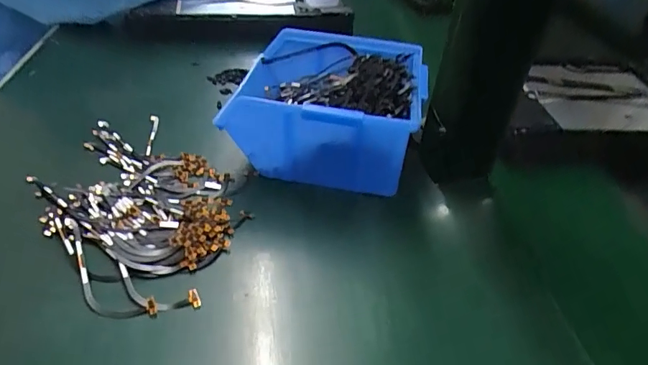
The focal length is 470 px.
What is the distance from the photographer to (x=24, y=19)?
574mm

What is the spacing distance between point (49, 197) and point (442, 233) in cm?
26.5

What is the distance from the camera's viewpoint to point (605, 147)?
0.386m

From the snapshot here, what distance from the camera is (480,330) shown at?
368mm

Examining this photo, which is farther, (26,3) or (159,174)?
(26,3)

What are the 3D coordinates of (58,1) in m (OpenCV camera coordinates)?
(-0.300, -0.204, 0.527)

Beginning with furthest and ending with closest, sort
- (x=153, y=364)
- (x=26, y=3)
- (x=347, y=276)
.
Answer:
(x=26, y=3)
(x=347, y=276)
(x=153, y=364)

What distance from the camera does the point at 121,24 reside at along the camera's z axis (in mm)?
570

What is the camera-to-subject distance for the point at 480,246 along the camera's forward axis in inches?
13.42

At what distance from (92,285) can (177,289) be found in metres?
0.046

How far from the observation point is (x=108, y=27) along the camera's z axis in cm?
58.6

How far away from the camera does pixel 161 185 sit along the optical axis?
317mm

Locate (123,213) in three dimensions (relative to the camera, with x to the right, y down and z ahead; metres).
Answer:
(-0.124, 0.019, 0.290)

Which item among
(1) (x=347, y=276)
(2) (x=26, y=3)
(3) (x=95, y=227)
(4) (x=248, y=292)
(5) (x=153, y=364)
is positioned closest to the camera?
(5) (x=153, y=364)

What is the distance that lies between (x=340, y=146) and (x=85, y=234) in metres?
0.162

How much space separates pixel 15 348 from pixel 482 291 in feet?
0.979

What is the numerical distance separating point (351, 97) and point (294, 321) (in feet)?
0.618

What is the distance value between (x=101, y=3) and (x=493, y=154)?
0.460 metres

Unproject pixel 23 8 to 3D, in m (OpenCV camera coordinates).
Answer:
(-0.362, -0.209, 0.561)

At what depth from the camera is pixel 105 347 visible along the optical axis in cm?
22.6

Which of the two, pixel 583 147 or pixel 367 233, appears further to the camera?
pixel 583 147

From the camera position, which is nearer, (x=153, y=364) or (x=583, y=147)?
(x=153, y=364)

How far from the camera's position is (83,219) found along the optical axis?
0.280 m
